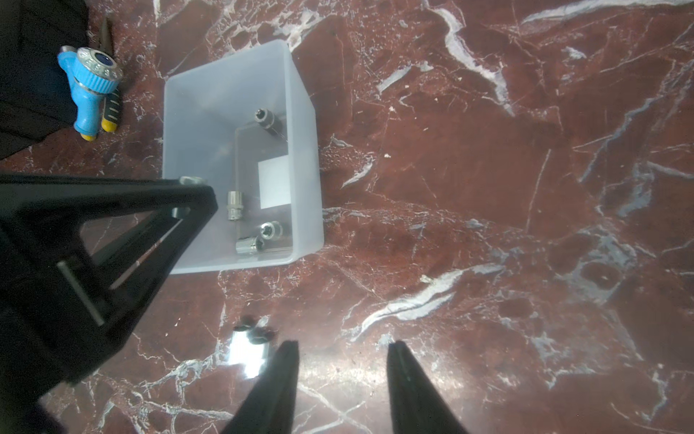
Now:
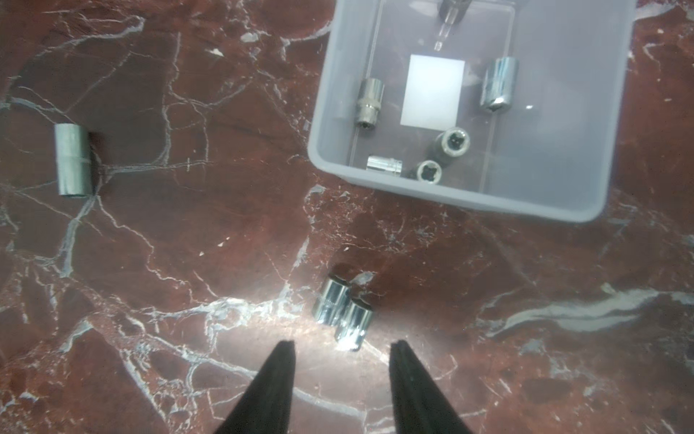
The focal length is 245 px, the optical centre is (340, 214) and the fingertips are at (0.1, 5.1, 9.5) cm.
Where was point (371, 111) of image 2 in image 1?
[235, 211]
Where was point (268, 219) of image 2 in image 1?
[199, 298]
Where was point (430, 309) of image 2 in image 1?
[309, 331]
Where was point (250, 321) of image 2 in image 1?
[201, 374]
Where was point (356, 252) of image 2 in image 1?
[255, 304]
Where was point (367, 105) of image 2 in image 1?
[231, 209]
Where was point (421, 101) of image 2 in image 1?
[270, 188]
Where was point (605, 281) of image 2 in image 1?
[422, 274]
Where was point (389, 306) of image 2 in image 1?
[282, 337]
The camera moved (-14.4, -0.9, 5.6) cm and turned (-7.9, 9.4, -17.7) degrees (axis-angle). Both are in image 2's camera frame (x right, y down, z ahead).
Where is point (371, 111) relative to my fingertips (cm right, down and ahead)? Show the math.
Same point in image 1: (235, 211)
Lens distortion: small
With the camera's turn undone = (235, 211) rotated by (7.9, -9.4, 17.7) degrees = (193, 133)
Disparity in x = 193 - 371 = -178 px
Pixels from centre = 193 - 340 = -147 px
Depth = (focal length * move right - pixels from centre * move ahead) / disparity = (245 * (-14.4) - (-147) * 5.6) / (-178) = (-3528 - (-823.2)) / (-178) = -2704.8 / (-178) = 15.2 cm
Right of the camera ≈ 1.9 cm
Down from the camera ≈ -5.9 cm
Offset = (right, down, depth) - fingertips = (1.9, -5.9, 15.2) - (0.1, 5.1, 9.5) = (1.8, -11.0, 5.7) cm
Would the fingertips close on that exact spot? no
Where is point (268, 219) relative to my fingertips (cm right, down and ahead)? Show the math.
Same point in image 1: (199, 298)
Lens distortion: small
With the camera's turn undone = (199, 298) rotated by (7.9, -9.4, 17.7) degrees = (128, 213)
Disparity in x = 128 - 268 = -140 px
Pixels from centre = 128 - 340 = -212 px
Depth = (focal length * move right - pixels from centre * move ahead) / disparity = (245 * (-14.4) - (-212) * 5.6) / (-140) = (-3528 - (-1187.2)) / (-140) = -2340.8 / (-140) = 16.7 cm
Right of the camera = (x - centre x) * depth / focal length = (268 - 340) * 16.7 / 245 = -4.9 cm
Down from the camera = (y - centre y) * depth / focal length = (219 - 214) * 16.7 / 245 = 0.3 cm
Offset = (right, down, depth) - fingertips = (-4.9, 0.3, 16.7) - (0.1, 5.1, 9.5) = (-5.0, -4.8, 7.2) cm
Would the fingertips close on that exact spot? no
